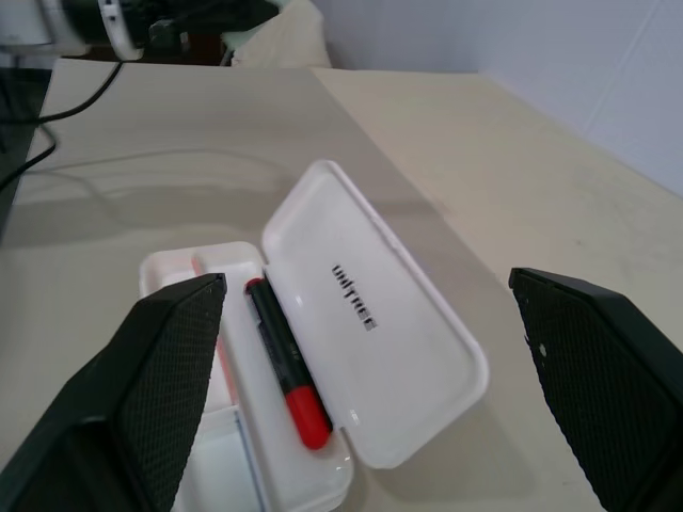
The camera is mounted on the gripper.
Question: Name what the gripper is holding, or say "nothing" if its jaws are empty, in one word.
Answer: Nothing

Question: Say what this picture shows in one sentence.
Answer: Two black gripper jaws are spread apart over a pale tabletop, where an open white case with compartments holds a marker.

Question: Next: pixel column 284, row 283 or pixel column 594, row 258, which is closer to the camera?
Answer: Pixel column 284, row 283.

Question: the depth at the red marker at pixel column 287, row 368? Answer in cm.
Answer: 25.5 cm.

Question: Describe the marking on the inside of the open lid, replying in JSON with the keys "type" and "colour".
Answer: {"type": "printed lettering", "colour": "black"}

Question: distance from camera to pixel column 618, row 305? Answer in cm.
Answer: 7.2 cm.

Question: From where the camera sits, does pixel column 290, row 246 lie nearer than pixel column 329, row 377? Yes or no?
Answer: No.

